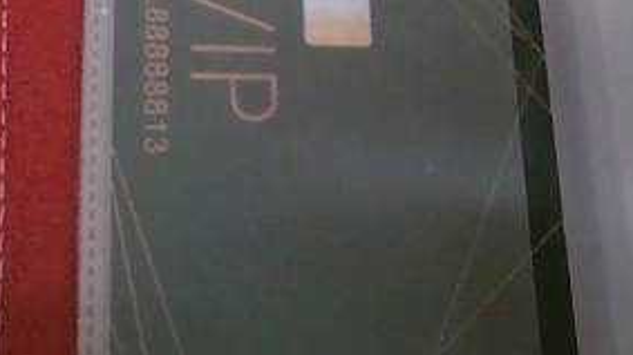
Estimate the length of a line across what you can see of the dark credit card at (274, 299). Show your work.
Physical size ~ 5.3 cm
Endpoints: (112, 299), (569, 299)
Apparent size = 569 - 112 = 457 px
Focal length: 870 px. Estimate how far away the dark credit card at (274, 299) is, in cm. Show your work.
Distance = focal length * physical size / apparent size = 870 * 5.3 / 457 = 10.1 cm
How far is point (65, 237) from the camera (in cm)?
9.8
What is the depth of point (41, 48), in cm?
10.5
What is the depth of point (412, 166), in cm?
10.6
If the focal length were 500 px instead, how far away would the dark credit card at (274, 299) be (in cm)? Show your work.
Distance = focal length * physical size / apparent size = 500 * 5.3 / 457 = 5.8 cm
